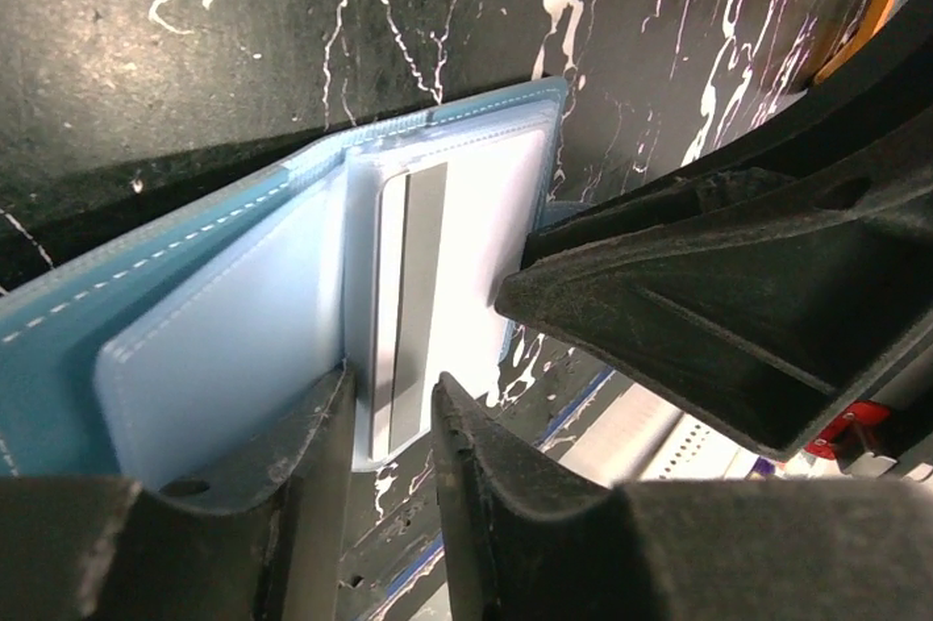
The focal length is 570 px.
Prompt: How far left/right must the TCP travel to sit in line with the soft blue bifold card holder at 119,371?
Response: 41 mm to the left.

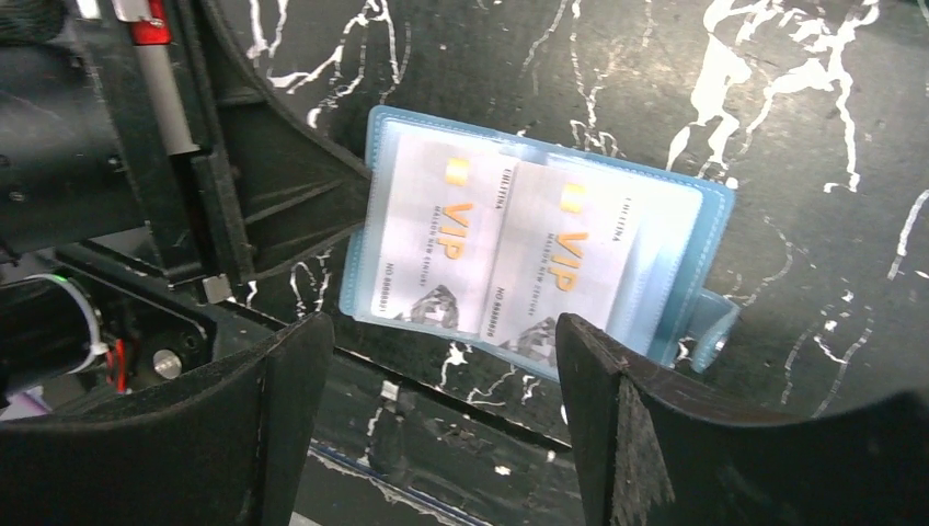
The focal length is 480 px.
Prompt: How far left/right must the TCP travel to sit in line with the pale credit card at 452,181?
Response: 4 mm to the right.

